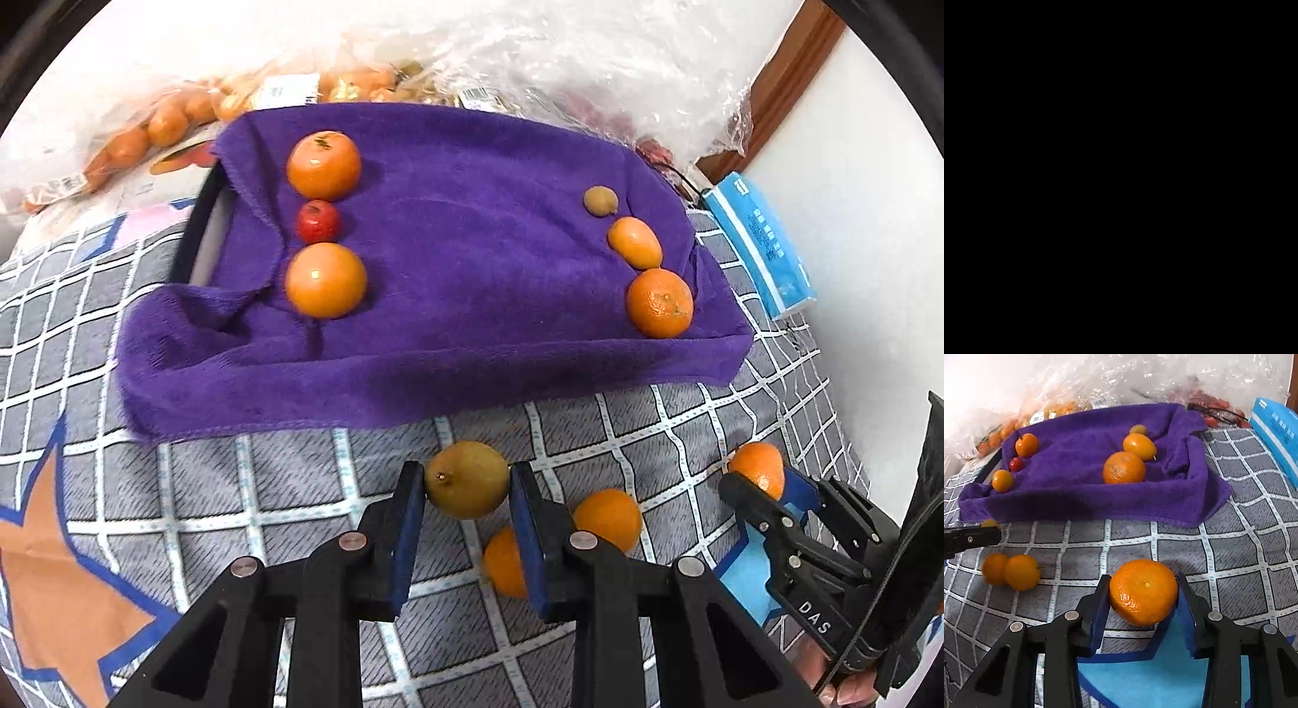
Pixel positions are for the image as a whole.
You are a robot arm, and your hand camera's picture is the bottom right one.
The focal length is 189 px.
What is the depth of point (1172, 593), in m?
0.102
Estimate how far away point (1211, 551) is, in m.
0.139
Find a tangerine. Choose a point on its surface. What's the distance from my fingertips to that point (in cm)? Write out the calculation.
Where the fingertips would meet: at (1145, 584), depth ≈ 12.9 cm
Tangerine: at (1143, 592), depth ≈ 9.7 cm
Ahead = object depth − fingertip depth = 9.7 − 12.9 = -3.2 cm
Right of the fingertips ≈ -0.1 cm
Down from the fingertips ≈ -0.5 cm
Straight-line distance = √(ahead² + right² + down²) = √((-3.2)² + (-0.1)² + (-0.5)²) = 3.2 cm
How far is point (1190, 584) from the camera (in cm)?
13.3
